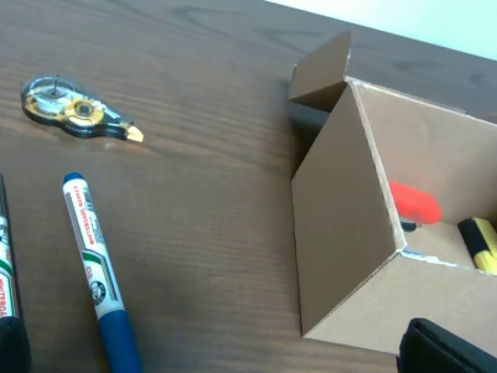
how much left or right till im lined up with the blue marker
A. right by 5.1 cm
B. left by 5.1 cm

B

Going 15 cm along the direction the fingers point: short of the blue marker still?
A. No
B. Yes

A

